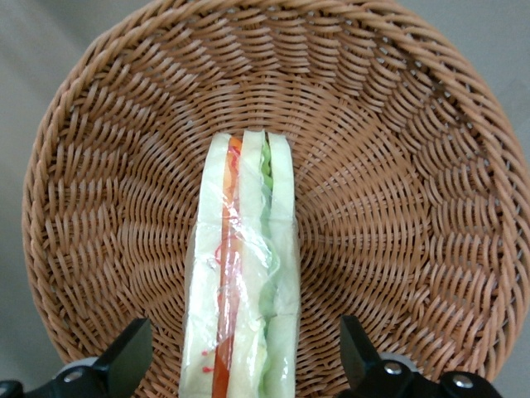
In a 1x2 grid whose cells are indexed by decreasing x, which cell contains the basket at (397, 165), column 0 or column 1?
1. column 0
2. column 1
1. column 0

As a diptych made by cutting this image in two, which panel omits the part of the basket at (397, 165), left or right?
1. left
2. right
1. left

